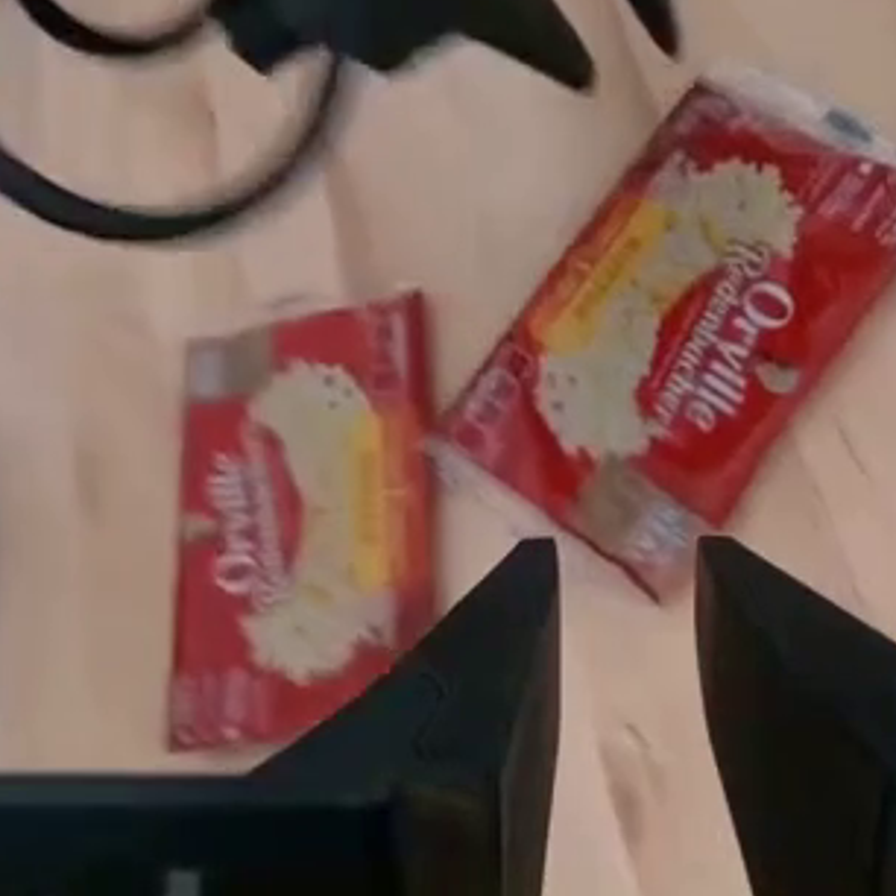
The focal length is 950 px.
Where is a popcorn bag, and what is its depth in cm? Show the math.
Position in the image: (648, 376)
Edge pixels: (552, 518), (836, 109)
Size in pixels = √((836 − 552)² + (518 − 109)²) = 498 px
True size ≈ 17.3 cm
Distance = focal length × true size / size in pixels = 950 × 17.3 / 498 = 33.0 cm
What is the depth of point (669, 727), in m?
0.290
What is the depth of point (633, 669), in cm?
29.8
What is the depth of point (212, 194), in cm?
41.6
